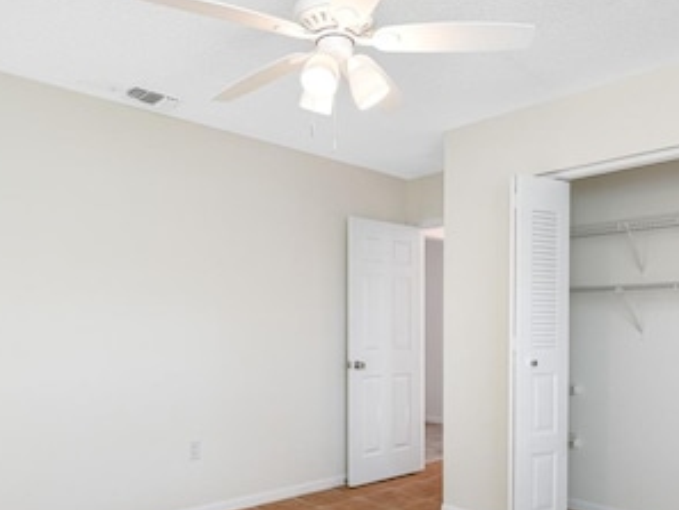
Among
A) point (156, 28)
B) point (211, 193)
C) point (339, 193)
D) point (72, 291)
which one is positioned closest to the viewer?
point (156, 28)

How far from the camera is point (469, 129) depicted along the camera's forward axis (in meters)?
4.23

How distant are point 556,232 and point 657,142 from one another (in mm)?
709

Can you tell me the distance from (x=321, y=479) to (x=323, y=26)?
3631 millimetres

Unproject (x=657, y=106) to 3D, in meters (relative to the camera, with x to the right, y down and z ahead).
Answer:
(1.68, -0.76, 3.36)

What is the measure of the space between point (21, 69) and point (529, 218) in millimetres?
2940

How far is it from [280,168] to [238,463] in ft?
7.28

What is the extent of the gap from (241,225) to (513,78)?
6.77ft

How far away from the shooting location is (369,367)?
16.4ft

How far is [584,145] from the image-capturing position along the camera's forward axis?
11.9ft

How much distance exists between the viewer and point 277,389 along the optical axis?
179 inches

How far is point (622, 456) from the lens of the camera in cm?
402

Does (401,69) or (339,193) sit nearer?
(401,69)

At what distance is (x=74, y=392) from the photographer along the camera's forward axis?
355 cm

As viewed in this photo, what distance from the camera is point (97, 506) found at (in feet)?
11.6

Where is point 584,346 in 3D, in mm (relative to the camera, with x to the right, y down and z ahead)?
(1738, 669, 4315)

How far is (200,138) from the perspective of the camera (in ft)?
14.1

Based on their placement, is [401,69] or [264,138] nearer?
[401,69]

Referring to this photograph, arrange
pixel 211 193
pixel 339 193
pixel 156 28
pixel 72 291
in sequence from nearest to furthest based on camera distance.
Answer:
pixel 156 28
pixel 72 291
pixel 211 193
pixel 339 193

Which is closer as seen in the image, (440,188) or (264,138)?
(264,138)

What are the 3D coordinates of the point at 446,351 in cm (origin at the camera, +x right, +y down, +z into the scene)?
(76, 70, 427)

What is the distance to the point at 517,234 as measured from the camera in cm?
360

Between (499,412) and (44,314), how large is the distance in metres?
2.86
